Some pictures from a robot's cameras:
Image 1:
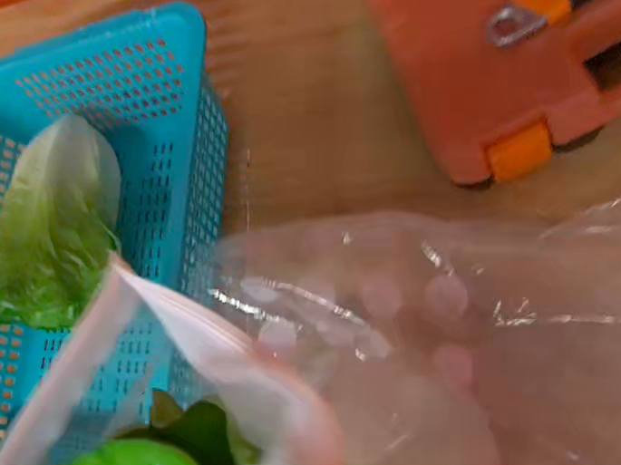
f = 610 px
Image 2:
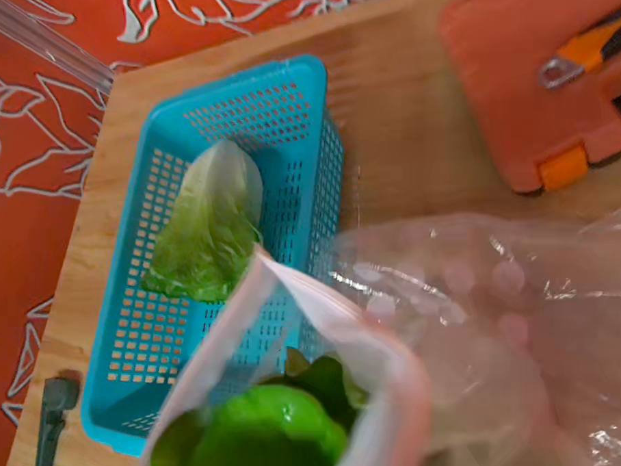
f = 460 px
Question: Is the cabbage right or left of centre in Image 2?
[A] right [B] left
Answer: B

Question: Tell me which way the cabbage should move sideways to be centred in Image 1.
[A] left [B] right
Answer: B

